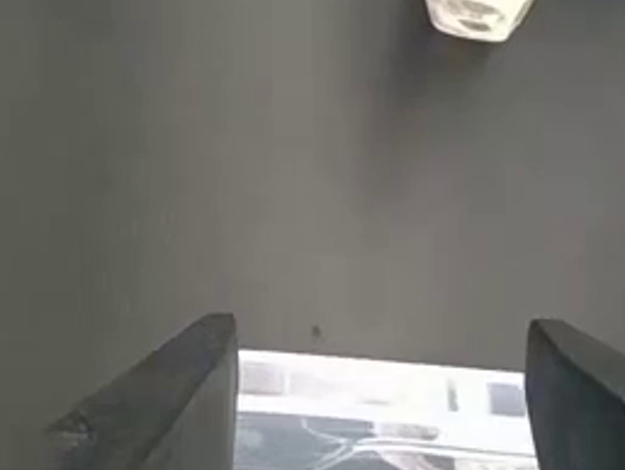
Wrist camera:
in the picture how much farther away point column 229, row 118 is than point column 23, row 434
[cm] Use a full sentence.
From the viewpoint, point column 229, row 118 is farther than point column 23, row 434 by approximately 4.6 centimeters.
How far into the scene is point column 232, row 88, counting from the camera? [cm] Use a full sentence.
From the lens, point column 232, row 88 is about 35.6 centimeters away.
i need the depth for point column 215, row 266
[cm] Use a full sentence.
Along the camera's viewing axis, point column 215, row 266 is 33.1 centimeters out.
